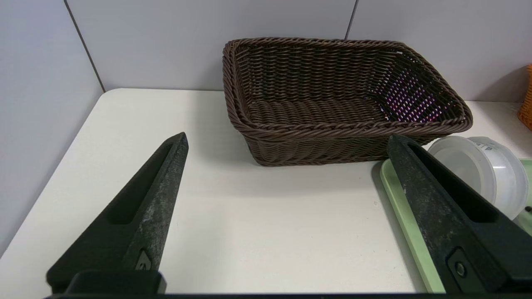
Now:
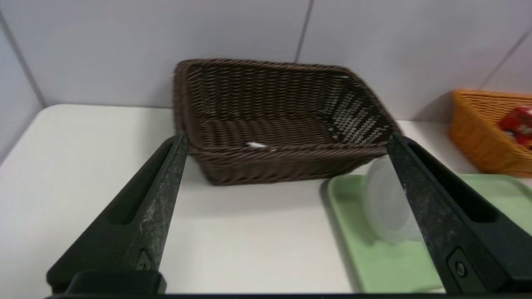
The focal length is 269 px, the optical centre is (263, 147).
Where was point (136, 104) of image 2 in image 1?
[188, 87]
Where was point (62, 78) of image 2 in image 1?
[119, 63]
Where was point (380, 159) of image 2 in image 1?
[442, 139]
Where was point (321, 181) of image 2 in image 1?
[373, 163]
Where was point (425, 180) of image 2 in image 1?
on the gripper
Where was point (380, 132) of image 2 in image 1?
[440, 110]
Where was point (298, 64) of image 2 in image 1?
[348, 40]
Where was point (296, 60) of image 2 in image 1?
[346, 37]
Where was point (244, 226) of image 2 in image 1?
[294, 206]
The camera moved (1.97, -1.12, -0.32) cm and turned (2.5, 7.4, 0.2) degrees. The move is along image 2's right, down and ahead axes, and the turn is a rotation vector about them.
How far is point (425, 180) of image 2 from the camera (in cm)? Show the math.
In image 1: it moves with the camera, so can't triangulate
Estimated depth ≈ 9.1 cm
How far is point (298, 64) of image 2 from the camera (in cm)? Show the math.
In image 1: (348, 40)
Lens distortion: small
With the camera's turn undone = (348, 40) rotated by (-2.5, -7.4, -0.2) degrees = (310, 56)
Parallax in x = 310 - 298 = 12 px
Pixels from centre = 310 - 263 = 47 px
Depth = (focal length × move right - pixels from centre × move ahead) / parallax = (269 × 1.97 - 47 × (-0.32)) / 12 = (529.93 - (-15.04)) / 12 = 544.97 / 12 = 45.4 cm
